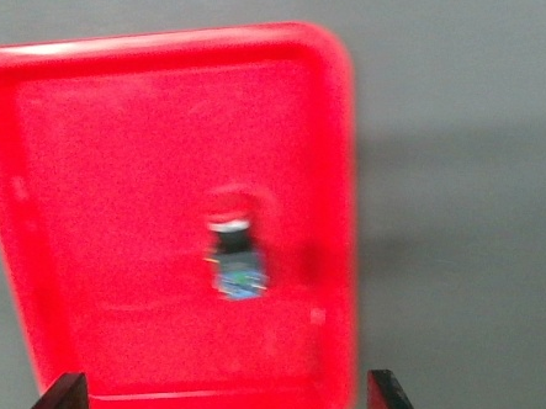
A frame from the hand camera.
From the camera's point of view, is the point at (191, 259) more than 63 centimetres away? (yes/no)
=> no
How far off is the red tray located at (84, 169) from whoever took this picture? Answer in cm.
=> About 36.2 centimetres.
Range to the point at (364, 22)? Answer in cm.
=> Somewhere near 33.6 centimetres.
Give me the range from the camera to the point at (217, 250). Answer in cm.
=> Depth: 35.9 centimetres.
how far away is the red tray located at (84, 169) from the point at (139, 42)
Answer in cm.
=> Roughly 10.6 centimetres in a straight line.
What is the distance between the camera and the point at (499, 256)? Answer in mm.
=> It's about 392 millimetres away.
